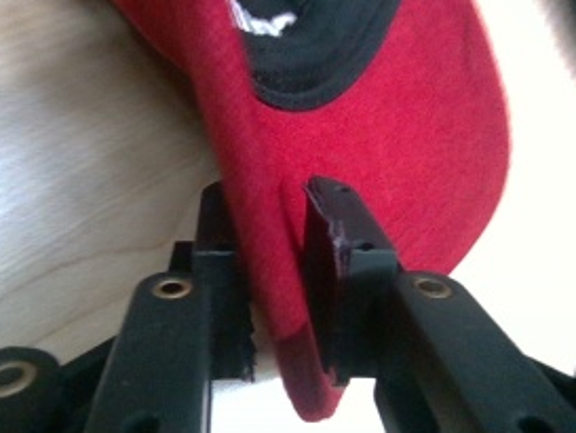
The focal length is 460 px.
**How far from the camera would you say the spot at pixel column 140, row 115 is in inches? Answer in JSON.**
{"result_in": 5.3}

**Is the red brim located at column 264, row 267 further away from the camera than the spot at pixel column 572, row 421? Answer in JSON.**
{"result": true}

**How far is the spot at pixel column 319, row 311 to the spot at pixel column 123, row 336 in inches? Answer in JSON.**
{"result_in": 1.6}

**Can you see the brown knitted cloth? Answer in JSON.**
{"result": false}

